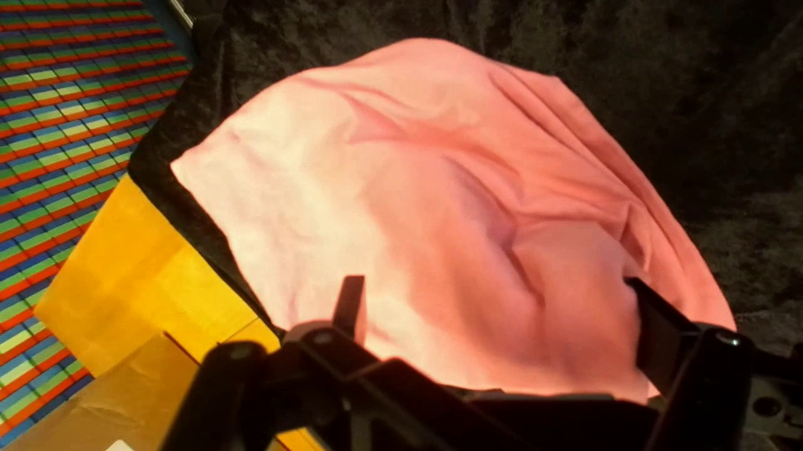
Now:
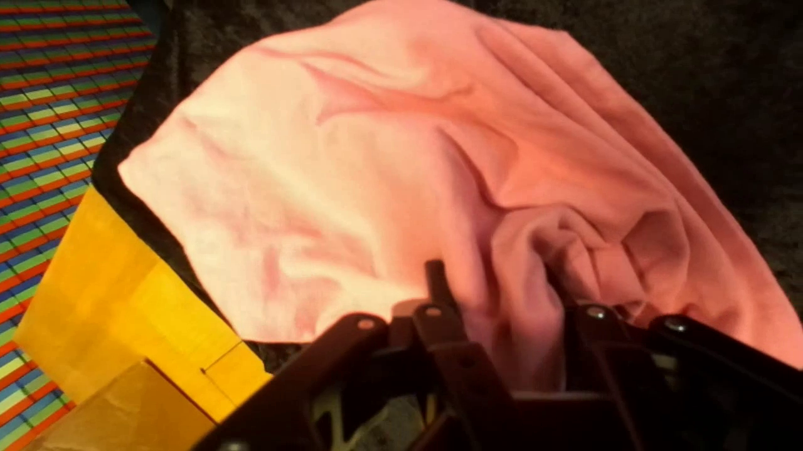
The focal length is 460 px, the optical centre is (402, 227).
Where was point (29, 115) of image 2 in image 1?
[33, 95]
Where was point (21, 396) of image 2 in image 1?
[28, 366]
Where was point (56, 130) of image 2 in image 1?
[60, 111]
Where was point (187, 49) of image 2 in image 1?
[233, 67]
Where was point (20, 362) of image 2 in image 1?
[27, 335]
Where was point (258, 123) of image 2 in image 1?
[297, 135]
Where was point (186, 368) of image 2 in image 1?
[202, 341]
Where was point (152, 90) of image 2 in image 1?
[194, 96]
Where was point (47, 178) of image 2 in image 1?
[51, 158]
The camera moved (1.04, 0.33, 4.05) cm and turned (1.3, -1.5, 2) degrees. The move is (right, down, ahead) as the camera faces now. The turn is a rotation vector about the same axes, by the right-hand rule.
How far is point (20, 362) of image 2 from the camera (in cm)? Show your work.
Same point in image 1: (27, 335)
Lens distortion: small
Corrected for the turn = (27, 335) rotated by (-1.3, 1.5, -2) degrees = (49, 356)
Disparity in x = 49 - 20 = 29 px
Pixels from centre = 49 - 402 = -353 px
Depth = (focal length × move right - pixels from centre × move ahead) / disparity = (460 × 1.04 - (-353) × 4.05) / 29 = (478.4 - (-1429.65)) / 29 = 1908.05 / 29 = 65.8 cm
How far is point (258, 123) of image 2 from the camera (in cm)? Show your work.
Same point in image 1: (297, 135)
Lens distortion: small
Corrected for the turn = (297, 135) rotated by (-1.3, 1.5, -2) degrees = (307, 150)
Disparity in x = 307 - 258 = 49 px
Pixels from centre = 307 - 402 = -95 px
Depth = (focal length × move right - pixels from centre × move ahead) / disparity = (460 × 1.04 - (-95) × 4.05) / 49 = (478.4 - (-384.75)) / 49 = 863.15 / 49 = 17.6 cm
